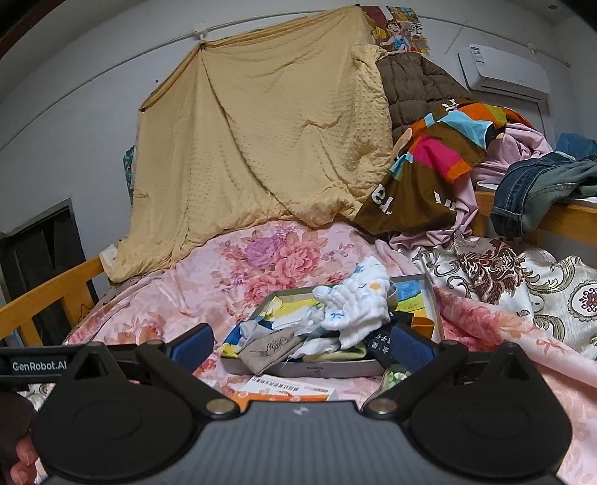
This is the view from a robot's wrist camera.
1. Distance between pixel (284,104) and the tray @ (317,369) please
112.7 centimeters
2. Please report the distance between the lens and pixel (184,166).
108.5 centimeters
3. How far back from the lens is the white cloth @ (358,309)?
35.1 centimeters
